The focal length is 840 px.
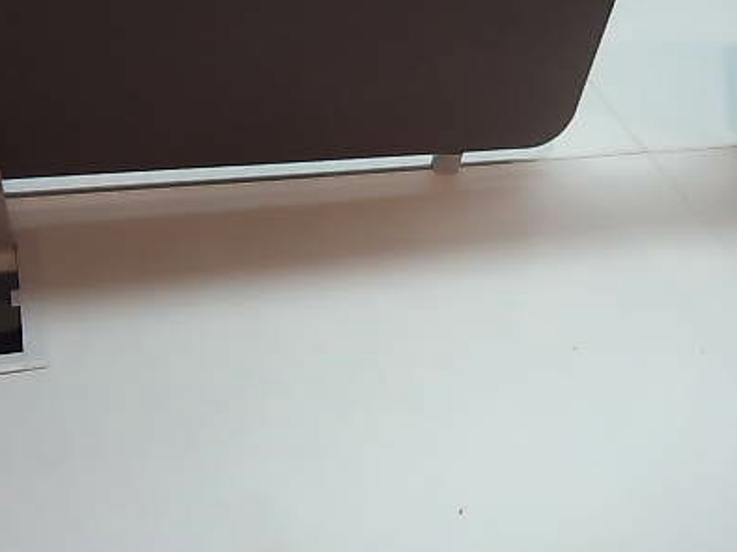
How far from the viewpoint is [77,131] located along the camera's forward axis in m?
0.57

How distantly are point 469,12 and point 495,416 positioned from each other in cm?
27.7

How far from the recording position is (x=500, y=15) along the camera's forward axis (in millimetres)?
596

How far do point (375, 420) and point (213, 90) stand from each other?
9.58 inches

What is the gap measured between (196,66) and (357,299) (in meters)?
0.18

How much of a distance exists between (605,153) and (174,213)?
380mm

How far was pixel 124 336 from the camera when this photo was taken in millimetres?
532

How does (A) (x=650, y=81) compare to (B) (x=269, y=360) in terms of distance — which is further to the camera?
(A) (x=650, y=81)

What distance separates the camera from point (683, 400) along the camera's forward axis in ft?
1.79

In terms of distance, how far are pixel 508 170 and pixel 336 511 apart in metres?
0.36

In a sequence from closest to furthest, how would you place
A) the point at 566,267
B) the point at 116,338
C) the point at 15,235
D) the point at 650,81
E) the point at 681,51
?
the point at 116,338 → the point at 15,235 → the point at 566,267 → the point at 650,81 → the point at 681,51

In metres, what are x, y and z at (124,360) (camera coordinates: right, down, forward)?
(-0.144, 0.051, 0.518)

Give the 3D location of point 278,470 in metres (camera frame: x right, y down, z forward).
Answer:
(-0.049, 0.108, 0.473)

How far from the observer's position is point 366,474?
0.48m

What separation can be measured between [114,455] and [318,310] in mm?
159

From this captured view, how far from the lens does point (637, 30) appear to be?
3.105ft

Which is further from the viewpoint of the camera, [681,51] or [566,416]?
[681,51]

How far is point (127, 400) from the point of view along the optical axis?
0.50 m

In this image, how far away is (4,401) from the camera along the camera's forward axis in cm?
48.8

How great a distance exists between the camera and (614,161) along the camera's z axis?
2.451 ft

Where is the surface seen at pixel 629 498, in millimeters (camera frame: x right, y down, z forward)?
(154, 132, 483)

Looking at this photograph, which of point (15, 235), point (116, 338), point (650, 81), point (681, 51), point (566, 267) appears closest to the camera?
point (116, 338)

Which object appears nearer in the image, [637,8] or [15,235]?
[15,235]
